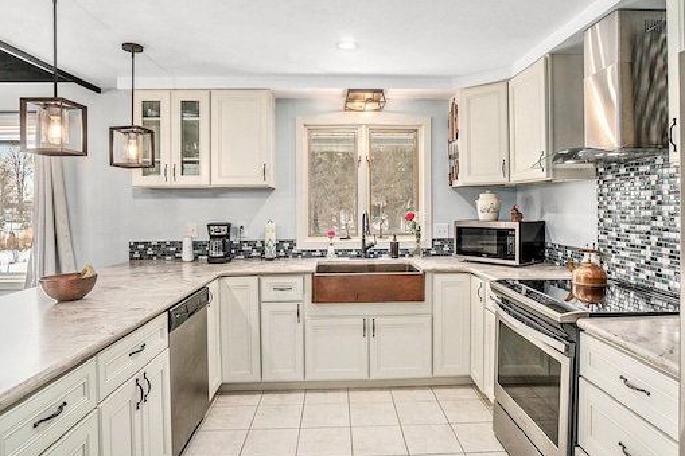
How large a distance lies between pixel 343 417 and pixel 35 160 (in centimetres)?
306

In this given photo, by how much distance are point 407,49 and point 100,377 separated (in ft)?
7.88

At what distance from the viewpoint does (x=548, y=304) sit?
6.07 feet

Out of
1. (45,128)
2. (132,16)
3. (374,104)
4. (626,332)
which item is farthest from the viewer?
(374,104)

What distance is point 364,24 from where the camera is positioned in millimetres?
2374

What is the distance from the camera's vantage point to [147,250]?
3.74 metres

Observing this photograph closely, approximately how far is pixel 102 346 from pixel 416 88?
2762 millimetres

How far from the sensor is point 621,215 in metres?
2.40

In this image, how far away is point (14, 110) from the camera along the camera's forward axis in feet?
11.7

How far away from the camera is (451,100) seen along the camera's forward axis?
11.8ft

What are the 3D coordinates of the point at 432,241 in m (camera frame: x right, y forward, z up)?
(0.79, 3.75, -0.11)

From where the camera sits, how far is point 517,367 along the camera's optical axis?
2165 millimetres

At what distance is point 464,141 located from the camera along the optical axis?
3.30 metres

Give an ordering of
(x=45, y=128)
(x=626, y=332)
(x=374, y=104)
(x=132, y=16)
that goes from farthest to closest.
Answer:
(x=374, y=104)
(x=132, y=16)
(x=45, y=128)
(x=626, y=332)

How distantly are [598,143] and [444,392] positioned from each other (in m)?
1.97

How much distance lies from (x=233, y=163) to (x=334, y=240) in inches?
40.7

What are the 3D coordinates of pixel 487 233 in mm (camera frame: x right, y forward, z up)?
(1094, 3215, -38)

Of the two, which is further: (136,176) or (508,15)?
(136,176)

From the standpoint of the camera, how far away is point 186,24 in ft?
7.88

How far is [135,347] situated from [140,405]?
0.83ft

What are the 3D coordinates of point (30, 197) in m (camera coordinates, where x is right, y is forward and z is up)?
(-2.57, 3.70, 0.26)

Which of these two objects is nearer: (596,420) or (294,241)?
(596,420)

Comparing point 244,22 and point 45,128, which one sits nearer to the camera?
point 45,128
